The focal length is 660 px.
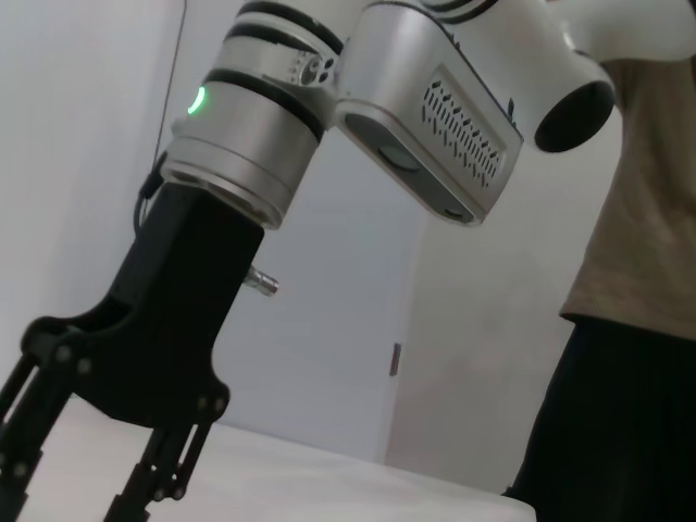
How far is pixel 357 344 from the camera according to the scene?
2.716 ft

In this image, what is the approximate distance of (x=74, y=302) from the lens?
809mm

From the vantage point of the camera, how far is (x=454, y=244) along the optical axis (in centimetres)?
171.9

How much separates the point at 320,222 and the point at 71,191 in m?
0.295

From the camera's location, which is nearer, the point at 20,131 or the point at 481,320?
the point at 20,131

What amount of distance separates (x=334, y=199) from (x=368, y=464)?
1.079 ft

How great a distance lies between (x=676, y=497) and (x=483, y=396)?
90.7 cm

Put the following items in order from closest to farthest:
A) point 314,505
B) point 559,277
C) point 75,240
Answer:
point 314,505 < point 75,240 < point 559,277

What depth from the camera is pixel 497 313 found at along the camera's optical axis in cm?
168.5

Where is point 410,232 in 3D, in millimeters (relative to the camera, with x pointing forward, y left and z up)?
(834, -88, 40)

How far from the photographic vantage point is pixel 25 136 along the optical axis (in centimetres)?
69.0

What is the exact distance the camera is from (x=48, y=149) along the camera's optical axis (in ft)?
2.376

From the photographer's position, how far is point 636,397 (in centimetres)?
78.6

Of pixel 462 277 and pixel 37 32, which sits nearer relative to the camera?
pixel 37 32

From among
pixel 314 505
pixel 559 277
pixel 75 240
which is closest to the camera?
pixel 314 505

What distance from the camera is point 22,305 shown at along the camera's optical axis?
2.388 ft

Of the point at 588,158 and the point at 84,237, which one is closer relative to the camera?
the point at 84,237

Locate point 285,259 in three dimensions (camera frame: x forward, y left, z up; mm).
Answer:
(850, 71, 6)

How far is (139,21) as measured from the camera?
83.7cm

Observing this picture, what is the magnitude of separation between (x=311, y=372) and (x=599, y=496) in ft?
1.205

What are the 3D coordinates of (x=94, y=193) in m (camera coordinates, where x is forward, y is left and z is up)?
(0.807, 0.298, 0.086)

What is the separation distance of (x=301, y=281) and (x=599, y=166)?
1.114 m

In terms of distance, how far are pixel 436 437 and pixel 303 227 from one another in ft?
3.321
